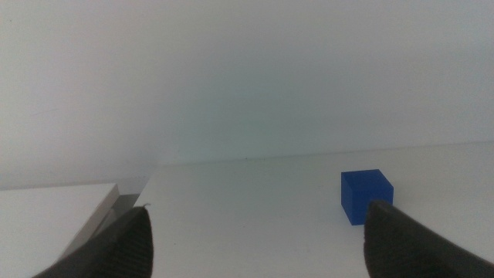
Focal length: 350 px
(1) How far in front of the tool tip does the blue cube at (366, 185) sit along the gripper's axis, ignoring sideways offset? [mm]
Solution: Estimated 285 millimetres.
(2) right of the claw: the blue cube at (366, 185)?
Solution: Yes.
